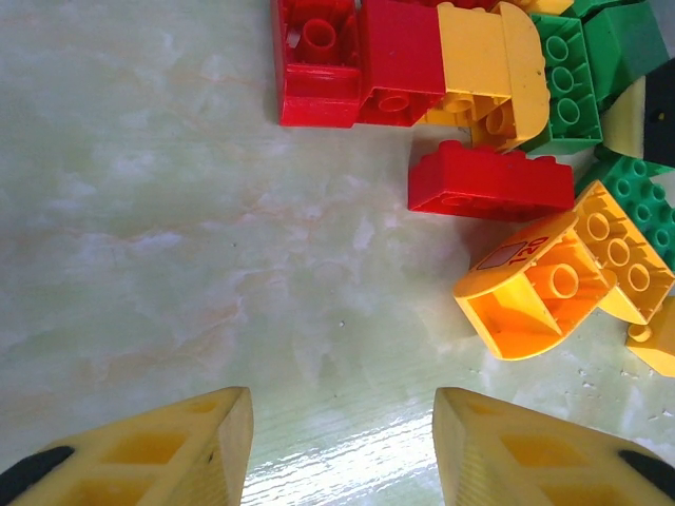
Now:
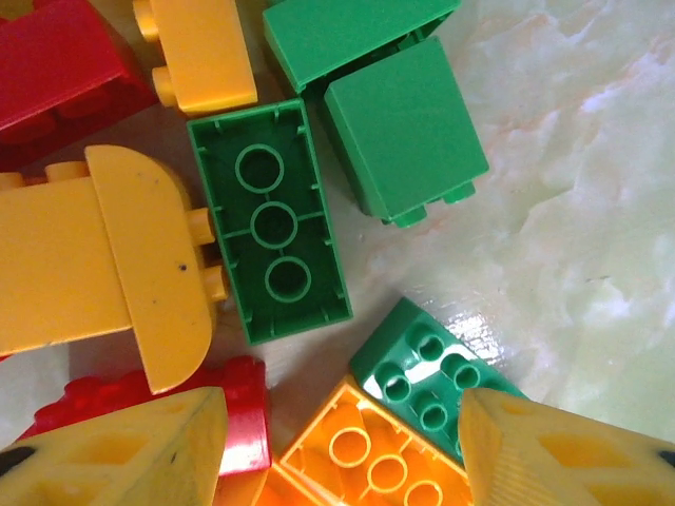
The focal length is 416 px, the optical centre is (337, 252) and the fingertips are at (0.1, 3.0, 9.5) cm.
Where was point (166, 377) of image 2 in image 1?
[526, 131]
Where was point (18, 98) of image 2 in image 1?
out of view
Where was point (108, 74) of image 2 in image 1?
out of view
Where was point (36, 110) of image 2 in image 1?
out of view
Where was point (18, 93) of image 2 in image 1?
out of view
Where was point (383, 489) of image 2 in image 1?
[618, 260]
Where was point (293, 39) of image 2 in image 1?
out of view
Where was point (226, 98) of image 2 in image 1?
[550, 9]
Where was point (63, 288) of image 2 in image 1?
[483, 65]
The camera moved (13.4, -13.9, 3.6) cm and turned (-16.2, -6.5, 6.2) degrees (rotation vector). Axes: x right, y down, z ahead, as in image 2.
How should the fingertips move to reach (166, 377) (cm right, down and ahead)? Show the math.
Same point in image 1: (526, 131)
Lens distortion: small
Without the rotation = (526, 131) rotated by (16.2, 6.5, -6.2) degrees = (596, -55)
Shift in y = -55 - 377 = -432 px
Pixels from centre = -55 - 252 = -307 px
Depth = (focal length * move down - pixels from centre * move ahead) / shift = (416 * (-13.9) - (-307) * 3.6) / (-432) = (-5782.4 - (-1105.2)) / (-432) = -4677.2 / (-432) = 10.8 cm
Right of the camera = (x - centre x) * depth / focal length = (166 - 337) * 10.8 / 416 = -4.4 cm
Down from the camera = (y - centre y) * depth / focal length = (377 - 252) * 10.8 / 416 = 3.2 cm
Offset = (right, down, depth) - fingertips = (-4.4, 3.2, 10.8) - (0.1, 3.0, 9.5) = (-4.5, 0.2, 1.3) cm
If I closed now, would that point be between the fingertips? maybe
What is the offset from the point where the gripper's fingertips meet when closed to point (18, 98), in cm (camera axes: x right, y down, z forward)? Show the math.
Same point in image 1: out of view, so can't triangulate
Depth ≈ 9.3 cm
Right of the camera ≈ -7.3 cm
Down from the camera ≈ -3.5 cm
Offset = (right, down, depth) - fingertips = (-7.3, -3.5, 9.3) - (0.1, 3.0, 9.5) = (-7.4, -6.5, -0.2) cm
If I closed now, would that point be between the fingertips? no
